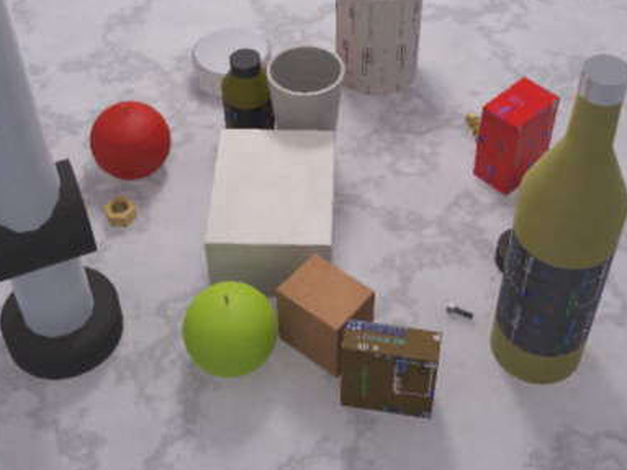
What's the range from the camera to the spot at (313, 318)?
777 mm.
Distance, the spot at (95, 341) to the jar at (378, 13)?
412 mm.
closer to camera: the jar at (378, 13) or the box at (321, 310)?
The box.
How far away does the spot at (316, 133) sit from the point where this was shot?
897 mm.
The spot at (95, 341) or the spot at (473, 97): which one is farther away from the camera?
The spot at (473, 97).
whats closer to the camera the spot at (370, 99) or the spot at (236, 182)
The spot at (236, 182).
